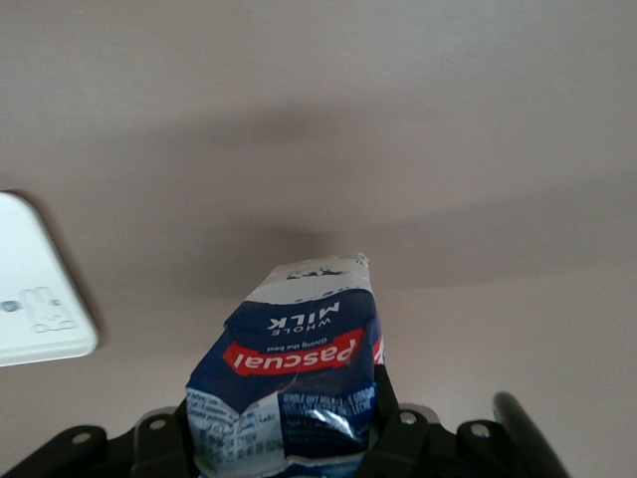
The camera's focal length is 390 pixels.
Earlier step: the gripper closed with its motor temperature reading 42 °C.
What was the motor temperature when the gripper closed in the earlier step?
The motor temperature was 42 °C.
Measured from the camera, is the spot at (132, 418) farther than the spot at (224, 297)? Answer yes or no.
yes
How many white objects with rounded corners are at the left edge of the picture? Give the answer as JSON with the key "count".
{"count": 1}
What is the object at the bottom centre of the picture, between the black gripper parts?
It is a blue and white packet with a red Pascual label that says whole milk.
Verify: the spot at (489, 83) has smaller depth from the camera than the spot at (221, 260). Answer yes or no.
yes
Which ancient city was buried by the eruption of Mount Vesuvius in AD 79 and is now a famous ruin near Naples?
Pompeii
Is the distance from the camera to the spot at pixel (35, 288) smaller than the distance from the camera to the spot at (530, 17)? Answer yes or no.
no
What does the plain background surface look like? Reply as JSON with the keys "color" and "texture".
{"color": "light greyish beige", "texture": "smooth"}
